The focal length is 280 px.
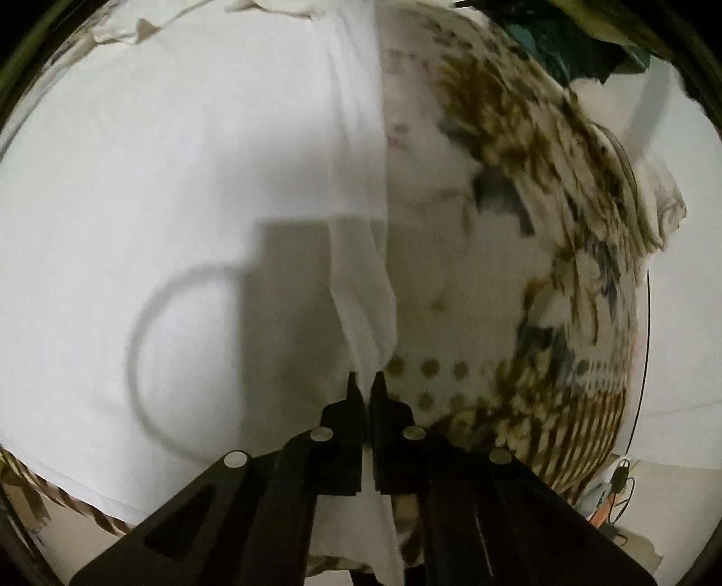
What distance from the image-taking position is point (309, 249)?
12.5 centimetres

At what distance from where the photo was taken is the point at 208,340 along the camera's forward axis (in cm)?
11.1

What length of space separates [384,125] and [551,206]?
140mm

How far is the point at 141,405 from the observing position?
9.9 centimetres

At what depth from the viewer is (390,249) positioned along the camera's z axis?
5.32 inches

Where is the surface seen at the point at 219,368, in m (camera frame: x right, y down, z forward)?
(-0.066, 0.029, 0.113)

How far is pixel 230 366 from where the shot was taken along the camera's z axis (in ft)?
0.375

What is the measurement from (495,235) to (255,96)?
164mm

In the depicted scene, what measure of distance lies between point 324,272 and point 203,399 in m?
0.085

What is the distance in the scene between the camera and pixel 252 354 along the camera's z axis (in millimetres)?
117

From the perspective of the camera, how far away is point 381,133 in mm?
134

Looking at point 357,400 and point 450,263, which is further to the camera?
point 450,263

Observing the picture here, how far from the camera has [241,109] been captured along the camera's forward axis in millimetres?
113

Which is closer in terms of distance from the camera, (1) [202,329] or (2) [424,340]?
(1) [202,329]

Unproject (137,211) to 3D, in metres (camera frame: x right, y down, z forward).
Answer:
(-0.115, -0.048, 0.099)

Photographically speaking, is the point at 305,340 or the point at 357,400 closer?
the point at 357,400

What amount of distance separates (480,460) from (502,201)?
5.97 inches
